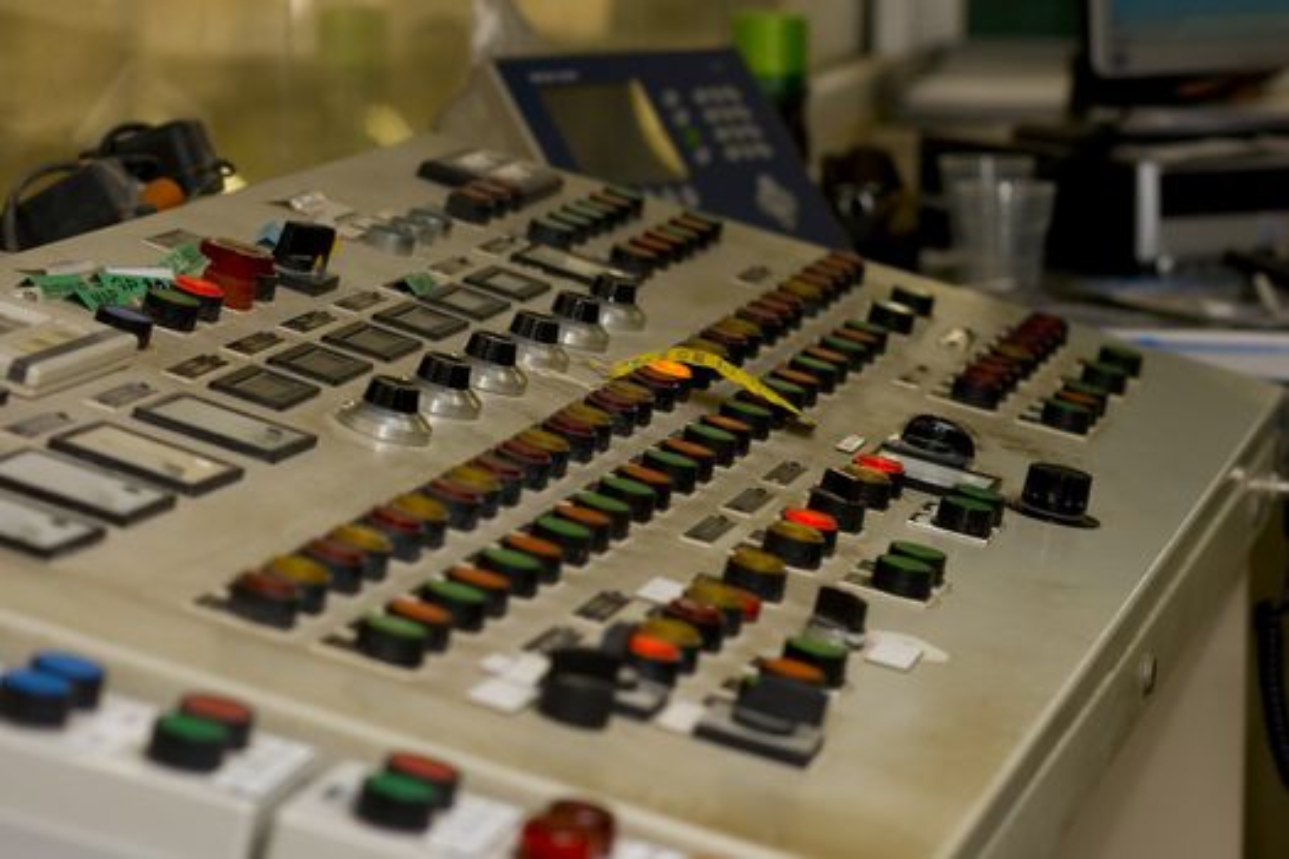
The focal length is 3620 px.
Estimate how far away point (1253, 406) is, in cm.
269.9
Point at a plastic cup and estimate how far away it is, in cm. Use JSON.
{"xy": [1000, 231], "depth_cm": 340.1}
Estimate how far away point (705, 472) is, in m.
2.190
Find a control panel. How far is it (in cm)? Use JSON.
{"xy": [654, 128], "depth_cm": 310.2}
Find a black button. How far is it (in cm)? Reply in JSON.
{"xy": [263, 389], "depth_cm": 211.8}
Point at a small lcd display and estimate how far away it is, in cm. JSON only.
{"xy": [615, 131], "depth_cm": 305.4}
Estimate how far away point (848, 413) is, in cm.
240.1
